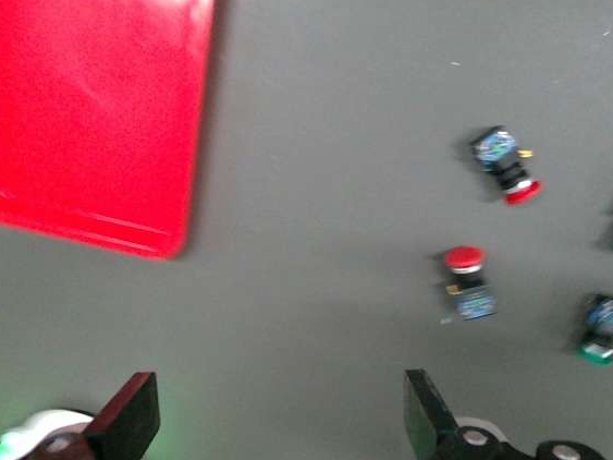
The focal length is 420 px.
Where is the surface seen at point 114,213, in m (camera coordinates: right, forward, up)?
(-0.228, 0.501, 0.020)

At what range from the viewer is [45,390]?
23.17 inches

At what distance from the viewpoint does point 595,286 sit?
48.0 centimetres

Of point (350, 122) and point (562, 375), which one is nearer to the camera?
point (350, 122)

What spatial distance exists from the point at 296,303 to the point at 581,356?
35.5cm

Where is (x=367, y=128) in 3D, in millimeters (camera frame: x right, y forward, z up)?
(65, 452, 108)

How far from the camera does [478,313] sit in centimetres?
47.1

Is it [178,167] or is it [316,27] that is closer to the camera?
[316,27]

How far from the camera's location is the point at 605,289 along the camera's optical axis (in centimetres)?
48.0

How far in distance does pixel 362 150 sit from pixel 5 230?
44.5cm

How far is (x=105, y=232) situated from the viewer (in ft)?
1.629

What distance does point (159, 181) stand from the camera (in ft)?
1.590

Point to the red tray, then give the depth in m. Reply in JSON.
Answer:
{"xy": [78, 104], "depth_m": 0.467}

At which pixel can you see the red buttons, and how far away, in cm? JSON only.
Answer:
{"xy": [466, 282], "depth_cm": 46.4}

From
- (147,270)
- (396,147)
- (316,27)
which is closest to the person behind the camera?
(316,27)

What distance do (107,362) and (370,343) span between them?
1.164 feet

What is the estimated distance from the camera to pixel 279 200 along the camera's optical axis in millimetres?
482

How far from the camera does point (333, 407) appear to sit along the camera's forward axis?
0.558m

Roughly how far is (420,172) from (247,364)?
325mm
